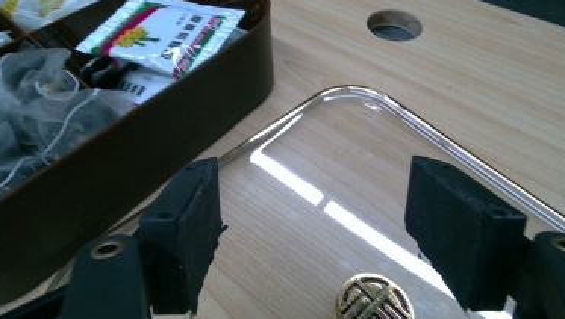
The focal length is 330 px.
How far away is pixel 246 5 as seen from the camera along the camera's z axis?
24.2 centimetres

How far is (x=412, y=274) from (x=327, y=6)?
0.836 feet

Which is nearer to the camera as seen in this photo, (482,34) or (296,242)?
(296,242)

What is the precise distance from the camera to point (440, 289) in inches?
6.71

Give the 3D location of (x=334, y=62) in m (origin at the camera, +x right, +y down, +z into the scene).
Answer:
(0.043, -0.080, 0.271)

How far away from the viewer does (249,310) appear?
0.168 m

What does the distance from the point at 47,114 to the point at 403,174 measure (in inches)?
8.16

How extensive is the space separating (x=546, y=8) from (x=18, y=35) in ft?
5.928

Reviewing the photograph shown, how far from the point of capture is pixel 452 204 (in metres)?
0.078

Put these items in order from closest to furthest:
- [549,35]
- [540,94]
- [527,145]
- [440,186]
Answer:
[440,186] → [527,145] → [540,94] → [549,35]

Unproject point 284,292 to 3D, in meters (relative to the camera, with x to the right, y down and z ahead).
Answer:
(0.001, 0.069, 0.172)

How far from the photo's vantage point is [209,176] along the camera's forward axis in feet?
0.299

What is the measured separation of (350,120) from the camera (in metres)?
0.236

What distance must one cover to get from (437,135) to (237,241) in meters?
0.152

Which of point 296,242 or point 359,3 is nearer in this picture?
point 296,242

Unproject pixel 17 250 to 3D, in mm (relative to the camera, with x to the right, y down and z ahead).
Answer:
(-124, 43, 155)

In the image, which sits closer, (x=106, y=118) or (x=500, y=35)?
(x=106, y=118)

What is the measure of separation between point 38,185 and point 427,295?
0.631 ft

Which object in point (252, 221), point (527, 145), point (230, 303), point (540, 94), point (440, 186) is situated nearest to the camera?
point (440, 186)

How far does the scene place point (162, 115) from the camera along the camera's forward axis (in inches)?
6.96

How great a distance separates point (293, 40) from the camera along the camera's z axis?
0.950 feet

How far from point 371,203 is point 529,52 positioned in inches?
8.12

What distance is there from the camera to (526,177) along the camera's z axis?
0.205 meters
